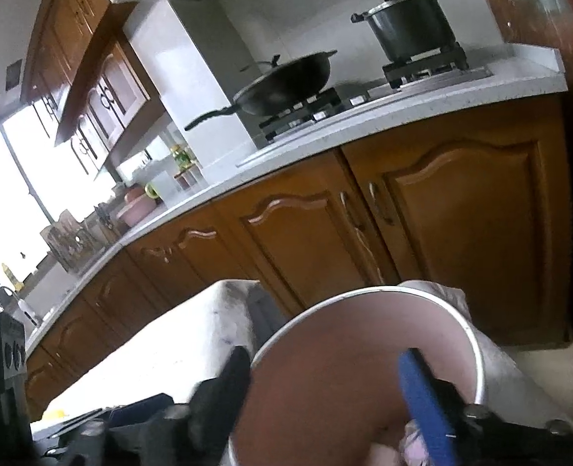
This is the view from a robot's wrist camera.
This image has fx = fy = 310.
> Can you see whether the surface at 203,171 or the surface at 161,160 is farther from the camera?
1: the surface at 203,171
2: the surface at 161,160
2: the surface at 161,160
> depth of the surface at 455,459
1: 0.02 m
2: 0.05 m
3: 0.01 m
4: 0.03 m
2: 0.05 m
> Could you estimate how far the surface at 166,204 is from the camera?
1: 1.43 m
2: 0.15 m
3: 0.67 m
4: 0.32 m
1: 1.43 m
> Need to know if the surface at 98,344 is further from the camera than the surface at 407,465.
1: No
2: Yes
2: Yes
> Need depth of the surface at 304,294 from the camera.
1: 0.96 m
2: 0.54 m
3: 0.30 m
1: 0.96 m
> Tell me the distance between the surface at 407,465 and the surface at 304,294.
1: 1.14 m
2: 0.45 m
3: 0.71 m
3: 0.71 m
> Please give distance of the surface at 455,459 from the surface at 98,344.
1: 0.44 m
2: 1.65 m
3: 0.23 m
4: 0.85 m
2: 1.65 m
